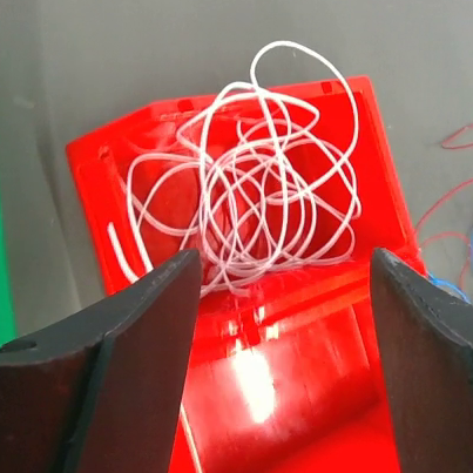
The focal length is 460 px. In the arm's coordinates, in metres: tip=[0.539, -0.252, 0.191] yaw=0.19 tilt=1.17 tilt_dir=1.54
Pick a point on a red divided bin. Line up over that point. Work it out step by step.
Red divided bin: pixel (285, 399)
Where the gripper would land: (168, 286)
Error right in the image ≈ 0.086 m
Error up in the image ≈ -0.075 m
Image right, in the arm's axes = (cos(yaw), sin(yaw)) = (cos(0.19), sin(0.19)) = (0.982, 0.189)
Image up, in the arm's axes = (-sin(yaw), cos(yaw)) = (-0.189, 0.982)
Move = error right × image right + error up × image up = 0.086 × (0.982, 0.189) + (-0.075) × (-0.189, 0.982) = (0.099, -0.057) m
Goal = tip + move = (0.539, -0.252) + (0.099, -0.057) = (0.638, -0.309) m
Distance to move = √(0.099² + (-0.057)²) = 0.114 m
Lined up already (within 0.02 m)? 0.114 ≥ 0.02, so no
